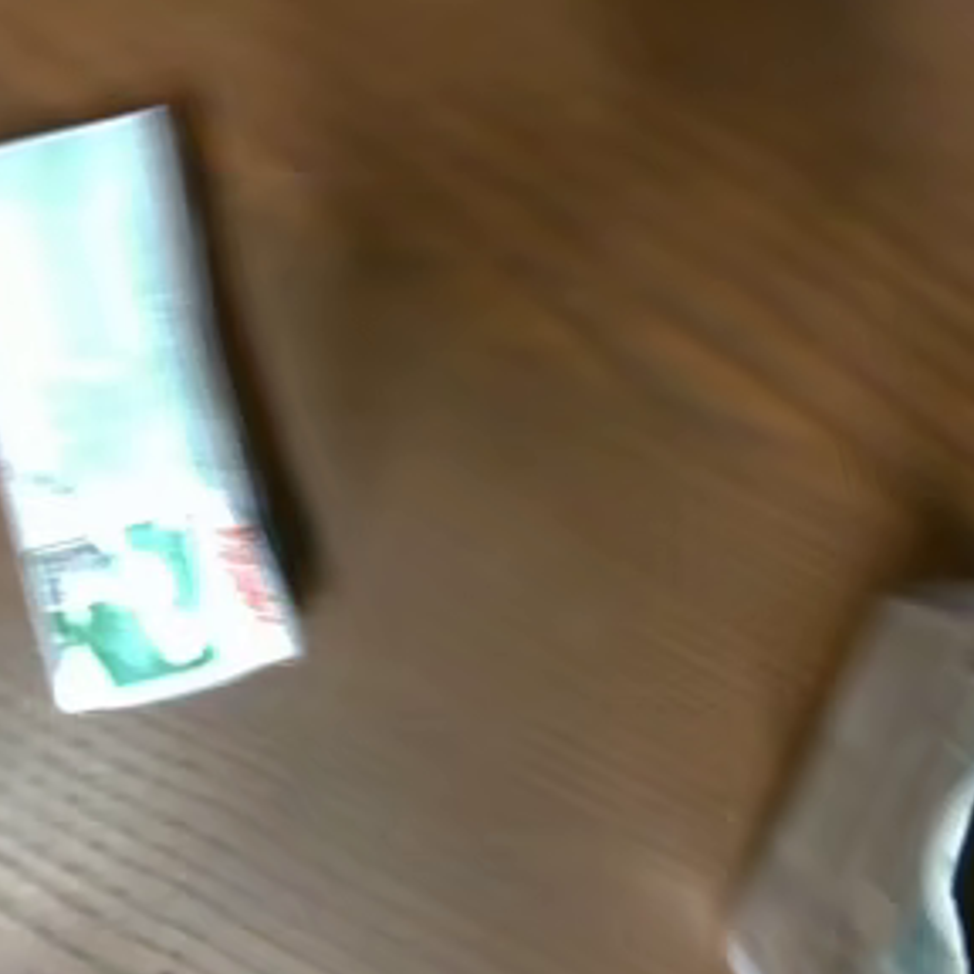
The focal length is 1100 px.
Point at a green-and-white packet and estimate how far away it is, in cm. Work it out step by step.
Position in the image: (52, 207)
Endpoints: (39, 137), (178, 695)
Span in the image = √((178 - 39)² + (695 - 137)²) = 575 px
Real span ≈ 11.9 cm
Depth = focal length × real span / span in the image = 1100 × 11.9 / 575 = 22.8 cm
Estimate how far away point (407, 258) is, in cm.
26.2
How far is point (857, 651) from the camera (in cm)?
27.2
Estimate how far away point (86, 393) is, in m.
0.224
